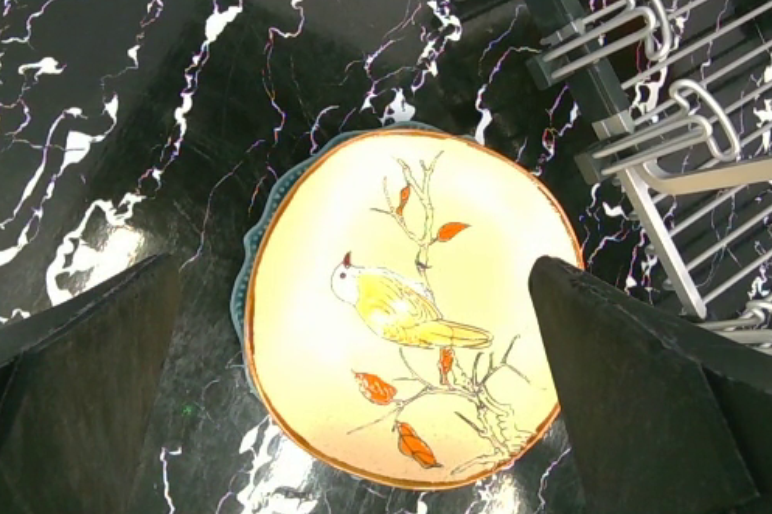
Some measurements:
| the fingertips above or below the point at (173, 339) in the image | above |
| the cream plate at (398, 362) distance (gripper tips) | 213 mm |
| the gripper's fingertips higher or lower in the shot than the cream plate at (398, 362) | higher |
